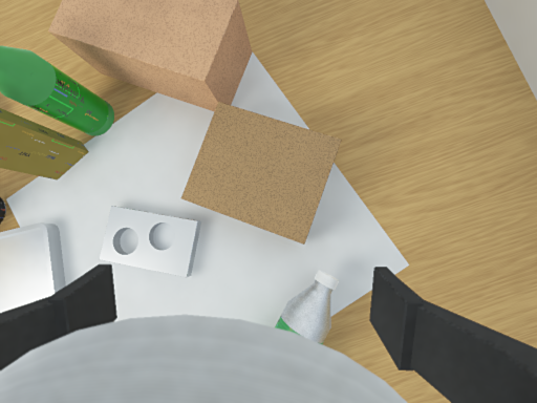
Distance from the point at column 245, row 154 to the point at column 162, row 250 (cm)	19.5 centimeters
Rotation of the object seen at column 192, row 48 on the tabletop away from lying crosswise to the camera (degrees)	21 deg
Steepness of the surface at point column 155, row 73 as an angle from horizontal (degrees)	90 deg
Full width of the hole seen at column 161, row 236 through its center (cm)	4.2 centimeters
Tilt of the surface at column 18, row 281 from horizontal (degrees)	0 deg
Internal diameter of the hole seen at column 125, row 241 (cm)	4.2 centimeters
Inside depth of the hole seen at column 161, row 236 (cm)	1.2 centimeters
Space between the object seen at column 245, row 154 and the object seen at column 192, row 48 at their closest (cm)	0.5 centimeters
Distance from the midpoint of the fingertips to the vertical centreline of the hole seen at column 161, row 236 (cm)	18.6 centimeters
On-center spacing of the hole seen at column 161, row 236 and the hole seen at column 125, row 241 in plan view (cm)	5.9 centimeters
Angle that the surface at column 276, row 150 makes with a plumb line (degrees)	90 deg
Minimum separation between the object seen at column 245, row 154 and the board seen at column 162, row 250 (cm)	2.4 centimeters
